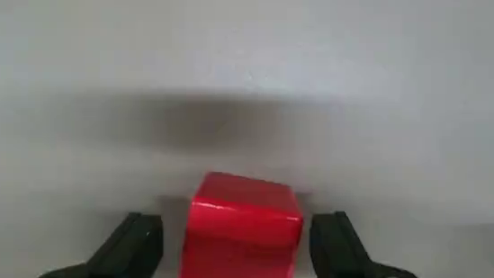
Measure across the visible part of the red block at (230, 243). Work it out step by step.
Actual span ≈ 4.8 cm
Endpoints: (185, 235), (295, 256)
Span in pixels = √((295 - 185)² + (256 - 235)²) = 112 px
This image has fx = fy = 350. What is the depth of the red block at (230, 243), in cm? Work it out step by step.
Depth = focal length · actual span / span in pixels = 350 · 4.8 / 112 = 15.0 cm
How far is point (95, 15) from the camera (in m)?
0.185
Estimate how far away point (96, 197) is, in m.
0.190
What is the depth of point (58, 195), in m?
0.189
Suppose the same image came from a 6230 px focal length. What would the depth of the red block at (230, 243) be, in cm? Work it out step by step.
Depth = focal length · actual span / span in pixels = 6230 · 4.8 / 112 = 267.0 cm
